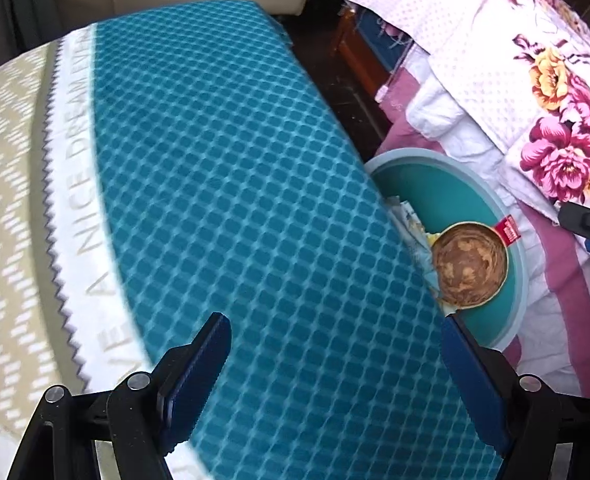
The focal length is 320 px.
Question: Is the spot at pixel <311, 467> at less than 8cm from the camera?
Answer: no

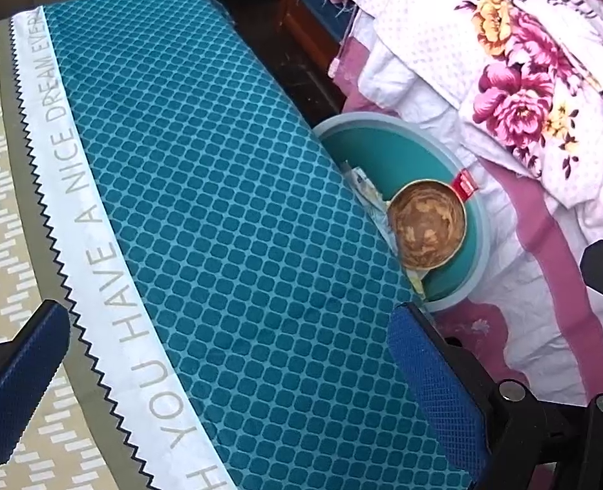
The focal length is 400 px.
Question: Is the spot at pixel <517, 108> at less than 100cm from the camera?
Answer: yes

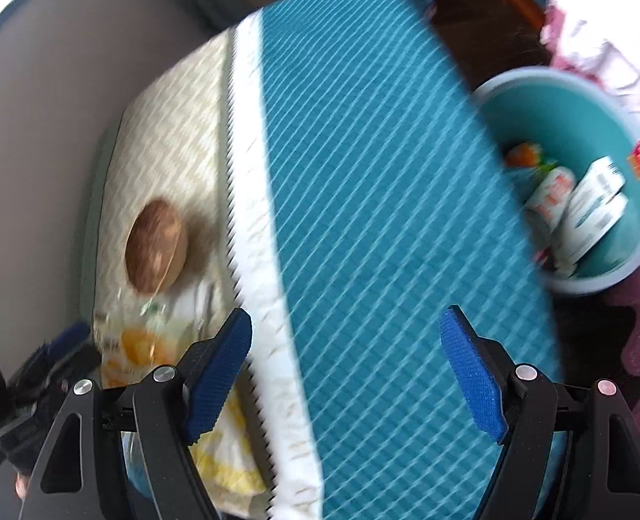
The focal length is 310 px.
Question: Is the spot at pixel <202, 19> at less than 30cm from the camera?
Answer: no

